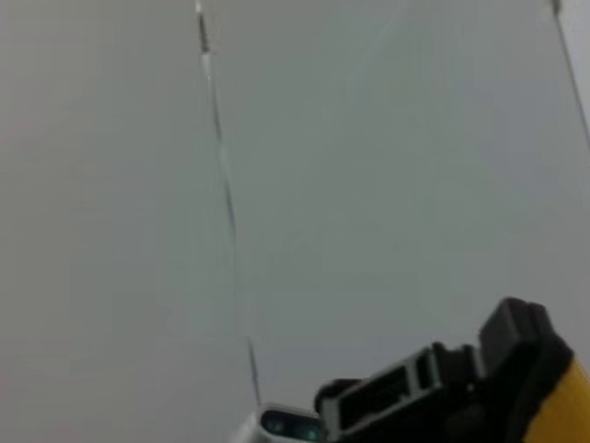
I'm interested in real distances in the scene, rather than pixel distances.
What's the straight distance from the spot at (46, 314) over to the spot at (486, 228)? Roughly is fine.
0.42 meters
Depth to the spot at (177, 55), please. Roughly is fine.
0.80 meters
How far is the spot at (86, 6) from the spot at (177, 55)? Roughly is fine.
0.10 meters
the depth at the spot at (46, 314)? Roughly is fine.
0.72 meters
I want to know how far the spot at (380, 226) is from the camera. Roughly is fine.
0.78 meters
